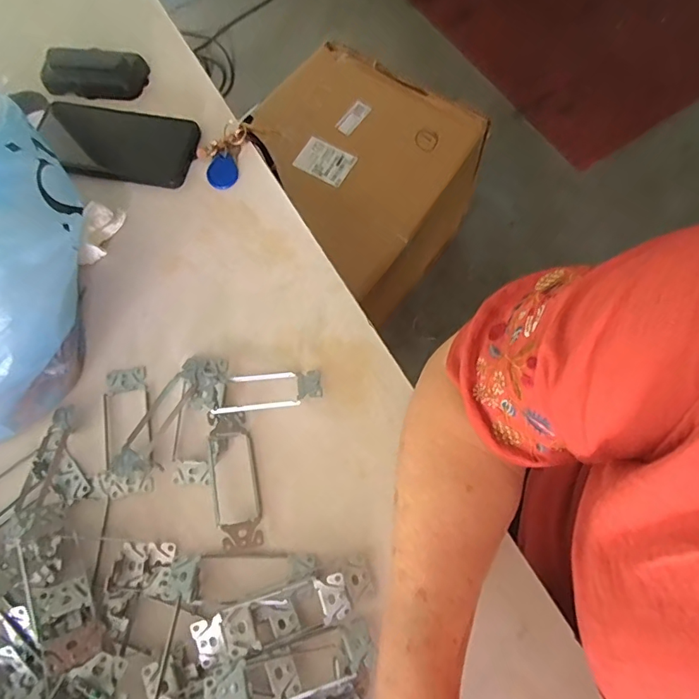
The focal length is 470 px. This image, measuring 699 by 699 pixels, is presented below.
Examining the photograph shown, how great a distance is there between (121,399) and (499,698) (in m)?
0.368

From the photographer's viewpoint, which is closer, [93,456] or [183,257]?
[93,456]

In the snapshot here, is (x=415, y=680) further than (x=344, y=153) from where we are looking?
No

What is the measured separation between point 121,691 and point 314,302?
1.042 ft

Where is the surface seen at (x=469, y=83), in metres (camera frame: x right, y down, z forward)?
(0.359, -0.792, 1.412)

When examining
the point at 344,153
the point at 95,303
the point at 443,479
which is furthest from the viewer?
the point at 344,153

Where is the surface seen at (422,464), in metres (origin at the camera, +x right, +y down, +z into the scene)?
(0.047, 0.074, 0.305)

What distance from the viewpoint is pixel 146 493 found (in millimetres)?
381

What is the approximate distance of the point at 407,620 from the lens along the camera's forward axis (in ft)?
0.863

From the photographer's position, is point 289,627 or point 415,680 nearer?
point 415,680

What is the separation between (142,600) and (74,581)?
0.050 m

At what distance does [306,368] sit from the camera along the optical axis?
0.406m

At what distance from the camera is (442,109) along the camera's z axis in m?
0.914

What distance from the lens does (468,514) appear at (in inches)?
11.55

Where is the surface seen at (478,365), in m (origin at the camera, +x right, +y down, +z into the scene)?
(0.084, 0.011, 0.309)

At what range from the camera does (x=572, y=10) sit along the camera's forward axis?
4.526 ft

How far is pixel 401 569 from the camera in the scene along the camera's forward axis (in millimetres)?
282

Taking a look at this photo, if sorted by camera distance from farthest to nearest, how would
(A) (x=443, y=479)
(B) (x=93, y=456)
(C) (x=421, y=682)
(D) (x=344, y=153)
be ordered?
(D) (x=344, y=153), (B) (x=93, y=456), (A) (x=443, y=479), (C) (x=421, y=682)

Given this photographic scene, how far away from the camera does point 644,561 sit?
0.211m

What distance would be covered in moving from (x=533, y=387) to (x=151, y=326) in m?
0.326

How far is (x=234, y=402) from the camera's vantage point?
1.315 feet

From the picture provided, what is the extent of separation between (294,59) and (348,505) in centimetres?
153.6

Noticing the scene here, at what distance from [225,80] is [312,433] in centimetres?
144.5
